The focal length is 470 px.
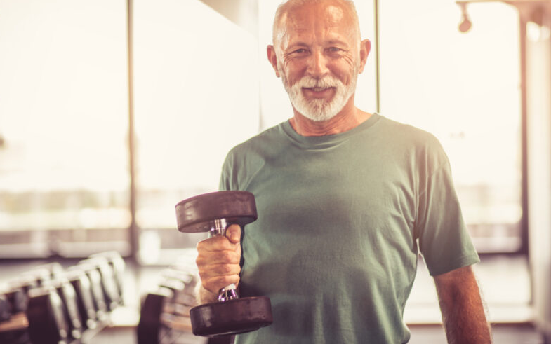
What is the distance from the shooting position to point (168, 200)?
4.63m

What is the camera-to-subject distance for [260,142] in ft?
4.03

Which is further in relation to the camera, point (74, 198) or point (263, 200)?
point (74, 198)

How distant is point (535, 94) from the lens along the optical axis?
4233 mm

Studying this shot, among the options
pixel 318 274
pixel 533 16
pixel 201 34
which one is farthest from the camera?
pixel 201 34

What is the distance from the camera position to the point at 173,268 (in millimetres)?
3842

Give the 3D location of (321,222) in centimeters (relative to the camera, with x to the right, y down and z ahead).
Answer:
(11, 12, 108)

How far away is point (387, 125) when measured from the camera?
1.17 m

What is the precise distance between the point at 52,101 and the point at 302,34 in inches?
160

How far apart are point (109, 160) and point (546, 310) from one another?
4158 mm

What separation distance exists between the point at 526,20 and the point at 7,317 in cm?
435

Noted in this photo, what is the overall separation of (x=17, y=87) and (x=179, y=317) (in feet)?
9.70

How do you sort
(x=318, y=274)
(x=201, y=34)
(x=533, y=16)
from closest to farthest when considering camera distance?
(x=318, y=274) < (x=533, y=16) < (x=201, y=34)

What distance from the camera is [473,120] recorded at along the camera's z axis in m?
4.28

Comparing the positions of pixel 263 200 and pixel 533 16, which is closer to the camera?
pixel 263 200

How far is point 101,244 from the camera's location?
458cm

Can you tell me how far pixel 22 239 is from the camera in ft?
15.7

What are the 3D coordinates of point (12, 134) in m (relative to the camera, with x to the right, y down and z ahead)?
(-2.58, -0.37, 4.59)

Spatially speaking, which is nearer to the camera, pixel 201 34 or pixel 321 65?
pixel 321 65

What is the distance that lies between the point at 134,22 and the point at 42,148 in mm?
1536

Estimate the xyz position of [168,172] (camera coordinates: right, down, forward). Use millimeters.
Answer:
(-1029, 0, 4477)

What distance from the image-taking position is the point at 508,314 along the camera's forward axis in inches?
168

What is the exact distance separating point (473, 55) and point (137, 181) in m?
3.34
